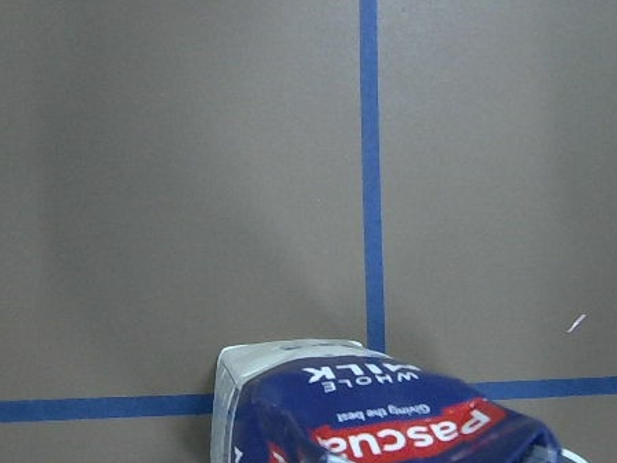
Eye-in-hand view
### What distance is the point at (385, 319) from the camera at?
34.3 centimetres

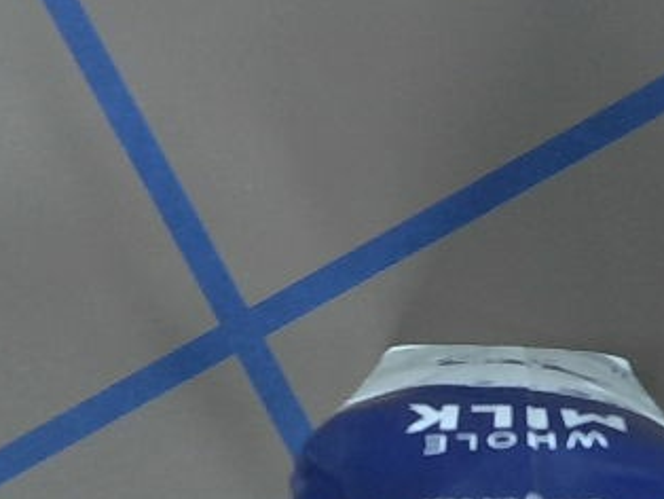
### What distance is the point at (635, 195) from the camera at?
28.8 centimetres

